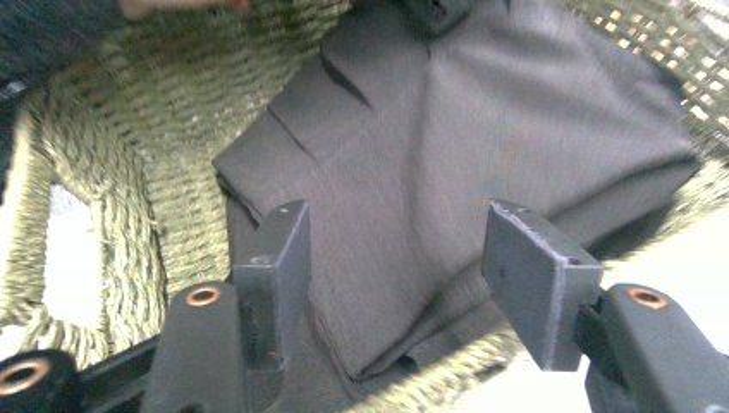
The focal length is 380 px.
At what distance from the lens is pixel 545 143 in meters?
0.192

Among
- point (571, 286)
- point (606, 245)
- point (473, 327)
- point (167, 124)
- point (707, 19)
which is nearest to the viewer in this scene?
point (571, 286)

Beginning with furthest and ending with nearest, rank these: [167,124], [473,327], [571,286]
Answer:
1. [167,124]
2. [473,327]
3. [571,286]

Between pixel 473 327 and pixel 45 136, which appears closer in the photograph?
pixel 473 327

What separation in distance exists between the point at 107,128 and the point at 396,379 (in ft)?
0.823

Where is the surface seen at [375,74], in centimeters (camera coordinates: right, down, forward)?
(0.8, -8.4, 24.1)

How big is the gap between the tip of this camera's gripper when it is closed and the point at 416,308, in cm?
6.3

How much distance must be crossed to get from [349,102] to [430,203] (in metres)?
0.093

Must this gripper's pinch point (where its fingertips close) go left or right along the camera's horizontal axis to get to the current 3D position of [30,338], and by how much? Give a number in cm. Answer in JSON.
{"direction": "left", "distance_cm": 12.4}

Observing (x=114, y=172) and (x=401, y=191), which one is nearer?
(x=401, y=191)

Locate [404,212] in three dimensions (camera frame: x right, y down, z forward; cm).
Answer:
(2.1, 0.3, 19.5)

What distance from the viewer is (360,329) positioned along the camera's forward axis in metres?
0.163

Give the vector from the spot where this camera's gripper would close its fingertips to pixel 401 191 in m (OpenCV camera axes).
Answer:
(0.012, -0.014, 0.091)

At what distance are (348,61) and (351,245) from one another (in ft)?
0.429

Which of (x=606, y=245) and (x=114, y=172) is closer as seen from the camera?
(x=606, y=245)

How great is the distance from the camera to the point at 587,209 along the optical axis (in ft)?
0.569

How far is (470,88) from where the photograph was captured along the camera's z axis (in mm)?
222

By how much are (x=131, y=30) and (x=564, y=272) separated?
10.62 inches

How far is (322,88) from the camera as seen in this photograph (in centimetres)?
25.2

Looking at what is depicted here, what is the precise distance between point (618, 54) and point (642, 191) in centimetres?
10.9

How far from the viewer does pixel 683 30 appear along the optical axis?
0.236 m

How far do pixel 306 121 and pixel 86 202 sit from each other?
130mm

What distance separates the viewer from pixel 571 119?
19.5 centimetres

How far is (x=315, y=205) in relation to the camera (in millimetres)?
205

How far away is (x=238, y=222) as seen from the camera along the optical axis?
9.29 inches

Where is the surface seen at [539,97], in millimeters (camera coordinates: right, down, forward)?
(97, -60, 206)

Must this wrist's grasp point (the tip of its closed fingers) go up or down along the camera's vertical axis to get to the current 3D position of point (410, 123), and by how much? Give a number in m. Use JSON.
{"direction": "up", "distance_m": 0.056}
